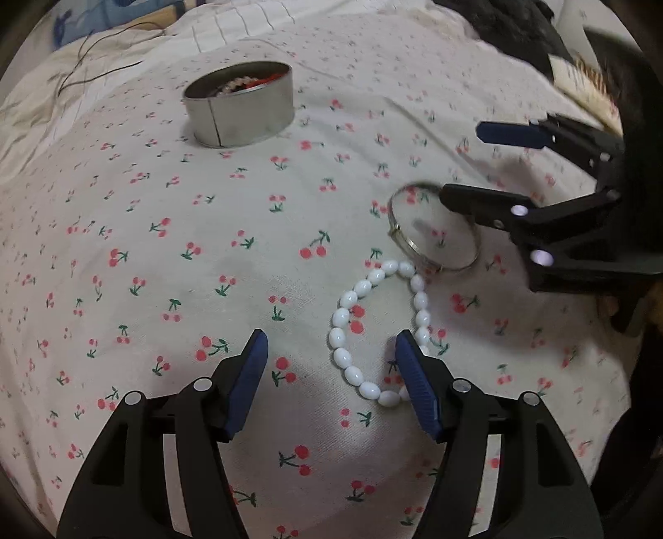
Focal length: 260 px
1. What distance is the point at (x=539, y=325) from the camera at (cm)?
11.6 centimeters
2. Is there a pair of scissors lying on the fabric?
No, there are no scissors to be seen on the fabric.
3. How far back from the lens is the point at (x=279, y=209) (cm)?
14.6 centimeters
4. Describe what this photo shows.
A white fabric with a small red cherry print is spread out, with a white beaded bracelet, a thin metallic bangle and a round silver-coloured container lying on it. Black gripper jaws with blue tips reach in from the bottom edge, and another similar black and blue gripper comes in from the right. Some other cloth and dark items can be seen towards the back.
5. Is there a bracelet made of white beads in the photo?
Yes, there is.
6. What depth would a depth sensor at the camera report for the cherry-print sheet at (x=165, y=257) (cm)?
12.8 centimeters
